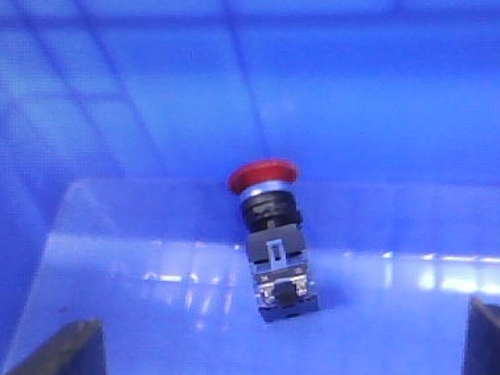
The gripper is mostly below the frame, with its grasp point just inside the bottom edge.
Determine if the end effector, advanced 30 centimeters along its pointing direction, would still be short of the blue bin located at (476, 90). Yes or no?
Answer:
no
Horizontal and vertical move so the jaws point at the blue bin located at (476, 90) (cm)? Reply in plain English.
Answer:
8.8 centimeters to the right and 0.6 centimeters up in the tool frame.
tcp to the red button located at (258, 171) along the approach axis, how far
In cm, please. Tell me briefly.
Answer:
Approximately 22.0 centimeters.
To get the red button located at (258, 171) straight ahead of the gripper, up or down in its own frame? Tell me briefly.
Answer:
Shift down.
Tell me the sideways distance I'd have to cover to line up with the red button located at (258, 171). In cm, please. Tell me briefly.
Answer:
Just about 1.1 centimeters to the left.
